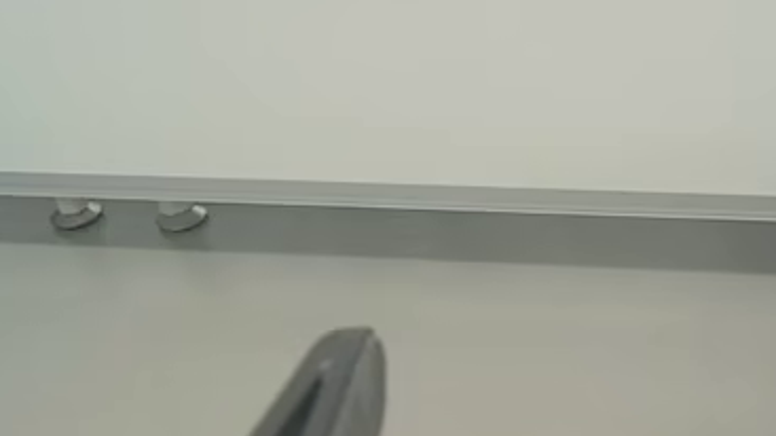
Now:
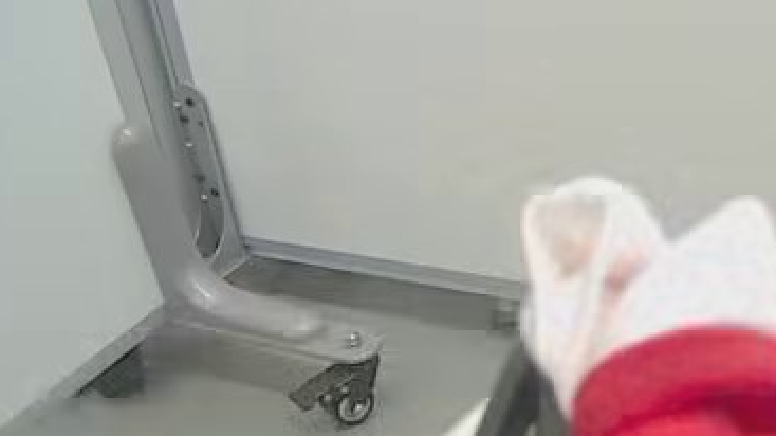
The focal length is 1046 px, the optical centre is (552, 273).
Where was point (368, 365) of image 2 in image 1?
out of view
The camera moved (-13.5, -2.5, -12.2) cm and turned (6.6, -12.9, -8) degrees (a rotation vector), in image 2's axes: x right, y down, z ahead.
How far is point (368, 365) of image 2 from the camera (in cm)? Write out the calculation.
In image 1: out of view, so can't triangulate
Estimated depth ~ 84.9 cm
